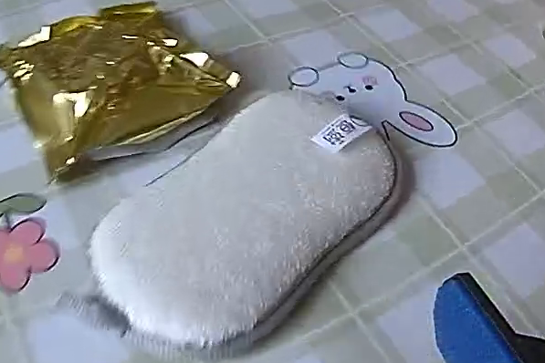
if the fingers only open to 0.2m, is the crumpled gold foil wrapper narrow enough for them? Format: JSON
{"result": true}
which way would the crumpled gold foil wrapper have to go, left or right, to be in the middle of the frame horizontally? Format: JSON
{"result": "right"}
